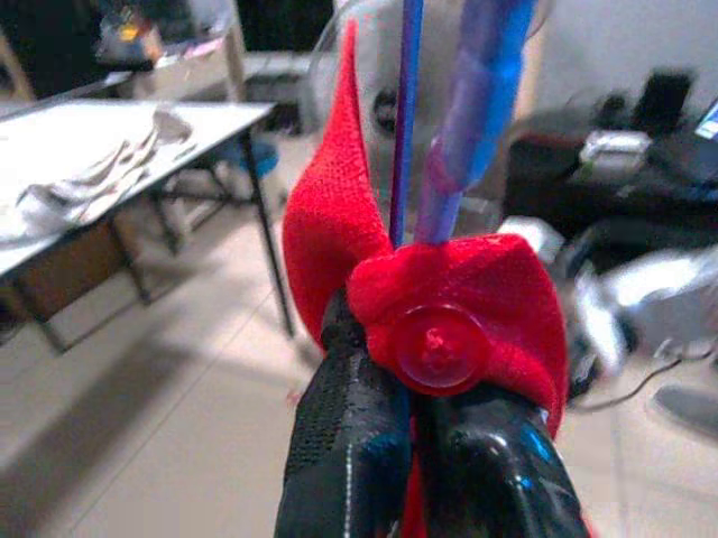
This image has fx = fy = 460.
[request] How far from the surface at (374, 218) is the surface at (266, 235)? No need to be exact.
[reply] Approx. 117 centimetres.
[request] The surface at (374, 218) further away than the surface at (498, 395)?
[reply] Yep.
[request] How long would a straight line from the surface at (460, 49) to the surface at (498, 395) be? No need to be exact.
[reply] Approx. 5 centimetres.
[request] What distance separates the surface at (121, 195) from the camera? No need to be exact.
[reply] Approx. 74 centimetres.
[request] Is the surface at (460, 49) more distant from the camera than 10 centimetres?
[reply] Nope.
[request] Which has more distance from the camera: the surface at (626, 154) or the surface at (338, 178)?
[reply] The surface at (626, 154).
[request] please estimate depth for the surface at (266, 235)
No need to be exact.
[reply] Approx. 122 centimetres.
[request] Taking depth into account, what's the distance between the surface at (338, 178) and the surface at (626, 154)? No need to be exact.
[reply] Approx. 138 centimetres.
